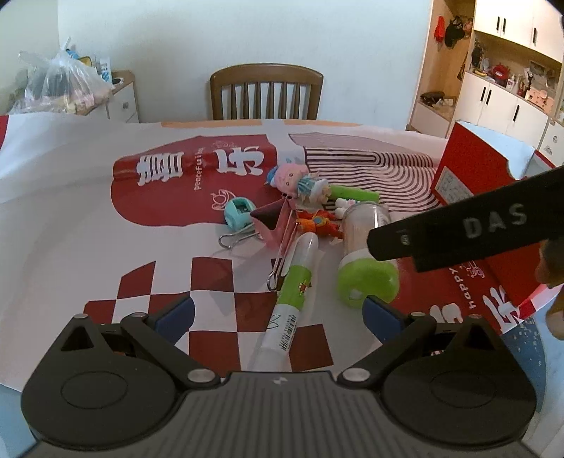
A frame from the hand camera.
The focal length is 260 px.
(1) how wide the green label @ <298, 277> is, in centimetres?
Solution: 1.7 centimetres
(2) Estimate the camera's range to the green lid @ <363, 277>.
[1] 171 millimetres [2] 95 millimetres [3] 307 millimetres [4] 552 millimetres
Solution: [1] 171 millimetres
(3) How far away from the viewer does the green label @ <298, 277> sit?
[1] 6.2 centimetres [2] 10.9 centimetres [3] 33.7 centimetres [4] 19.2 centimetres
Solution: [4] 19.2 centimetres
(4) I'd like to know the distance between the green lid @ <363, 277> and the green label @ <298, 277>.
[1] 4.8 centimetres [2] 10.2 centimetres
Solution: [1] 4.8 centimetres
